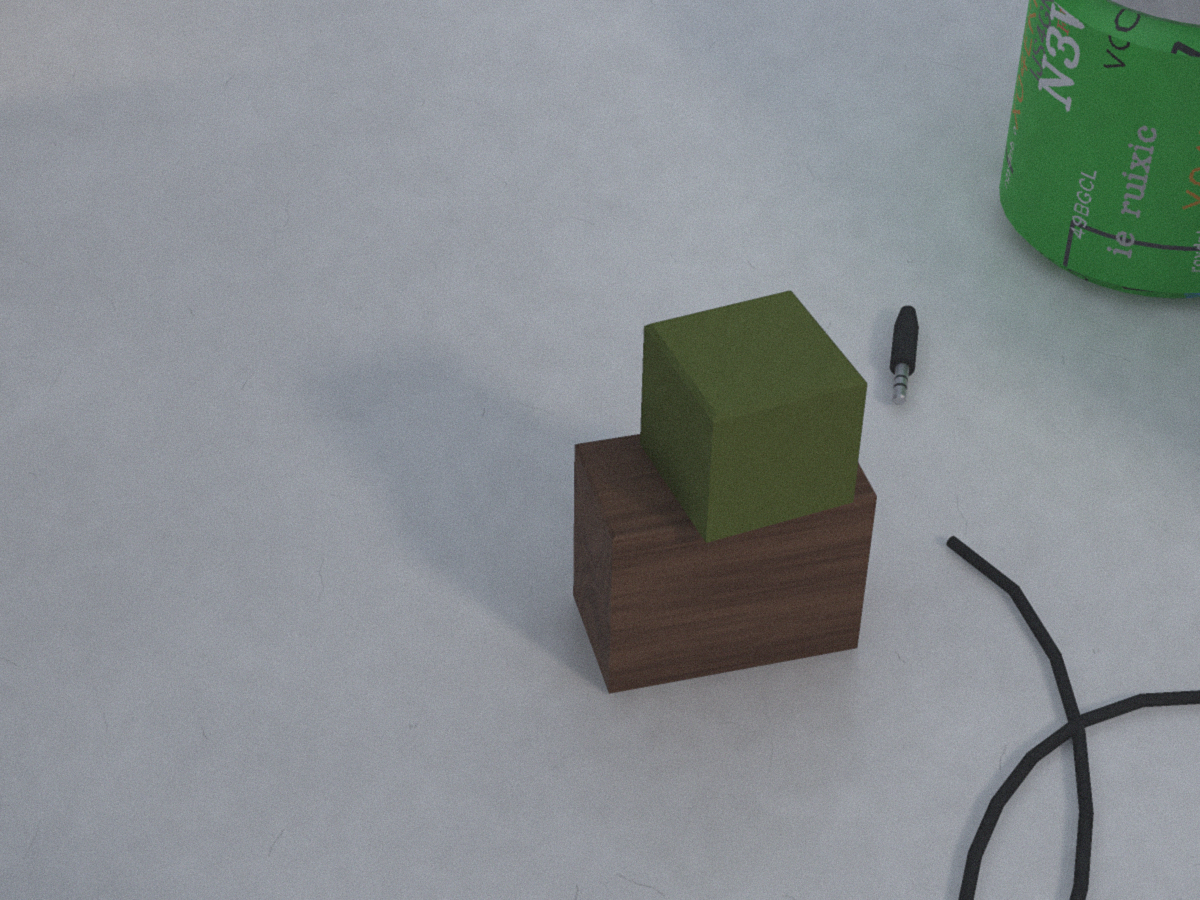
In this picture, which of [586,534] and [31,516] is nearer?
[586,534]

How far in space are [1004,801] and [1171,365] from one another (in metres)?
0.164

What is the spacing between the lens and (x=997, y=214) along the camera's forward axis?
60.8cm

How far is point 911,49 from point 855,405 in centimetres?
28.8

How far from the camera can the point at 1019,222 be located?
1.928 ft

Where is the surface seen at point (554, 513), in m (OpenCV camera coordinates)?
(-0.011, 0.015, 0.507)

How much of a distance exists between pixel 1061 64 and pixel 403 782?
0.256 m

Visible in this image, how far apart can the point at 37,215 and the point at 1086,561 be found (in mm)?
306

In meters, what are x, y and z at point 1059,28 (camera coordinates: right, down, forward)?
(0.118, -0.108, 0.546)

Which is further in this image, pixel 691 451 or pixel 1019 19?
pixel 1019 19

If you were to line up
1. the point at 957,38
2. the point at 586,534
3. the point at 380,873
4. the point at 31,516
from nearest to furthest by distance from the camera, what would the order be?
1. the point at 380,873
2. the point at 586,534
3. the point at 31,516
4. the point at 957,38

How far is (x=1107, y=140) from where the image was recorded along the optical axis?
1.799 ft

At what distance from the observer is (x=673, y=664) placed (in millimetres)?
460

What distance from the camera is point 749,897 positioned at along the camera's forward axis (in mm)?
420

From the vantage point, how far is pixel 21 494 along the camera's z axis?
20.04 inches

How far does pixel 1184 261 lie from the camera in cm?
56.2

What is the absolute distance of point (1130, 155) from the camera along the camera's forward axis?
0.547 m
